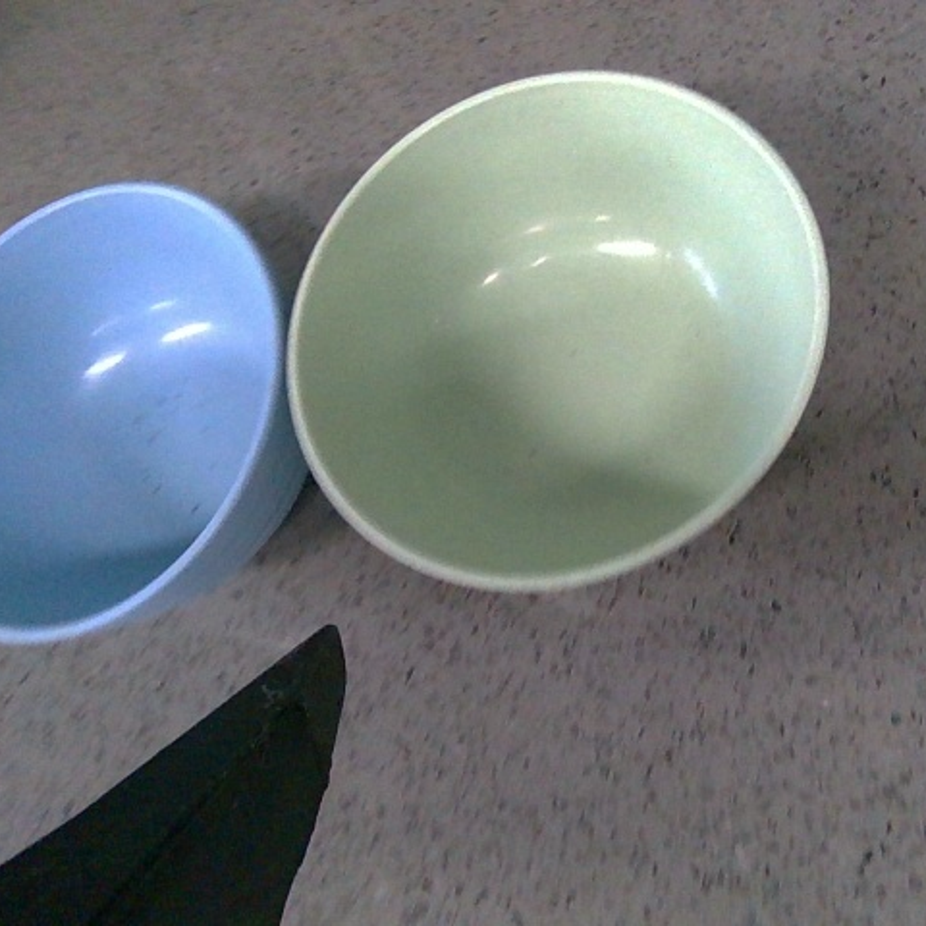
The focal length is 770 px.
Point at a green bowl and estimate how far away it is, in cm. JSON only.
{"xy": [558, 326], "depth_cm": 23.6}
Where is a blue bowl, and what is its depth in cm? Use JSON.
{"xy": [134, 462], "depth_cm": 26.3}
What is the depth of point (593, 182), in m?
0.217
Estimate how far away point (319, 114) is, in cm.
28.7
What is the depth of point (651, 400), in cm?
22.5
